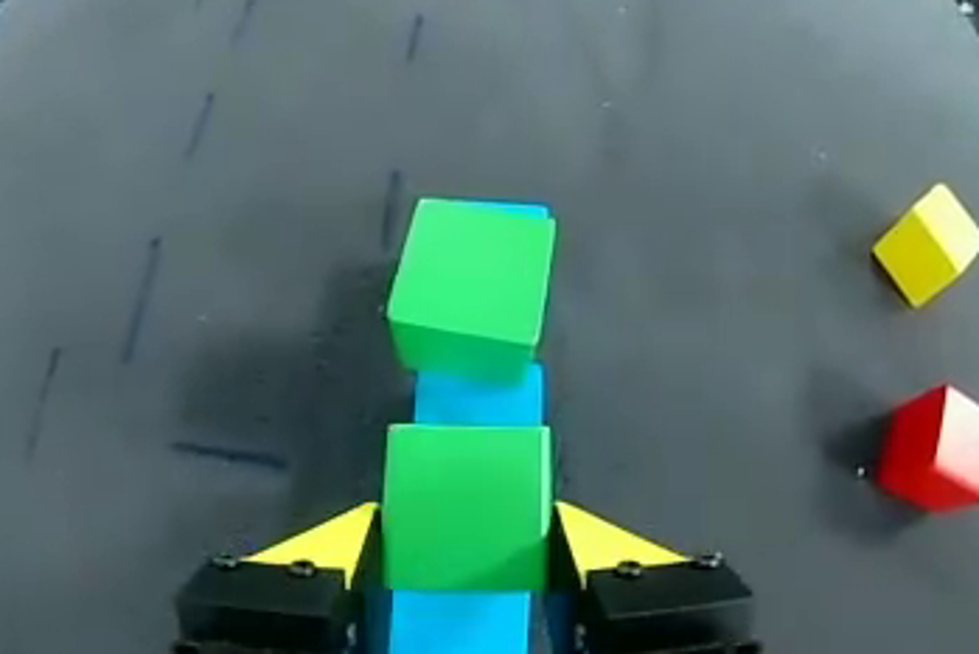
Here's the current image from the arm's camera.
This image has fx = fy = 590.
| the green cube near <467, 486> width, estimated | 2.9 centimeters |
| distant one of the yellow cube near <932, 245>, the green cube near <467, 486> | The yellow cube |
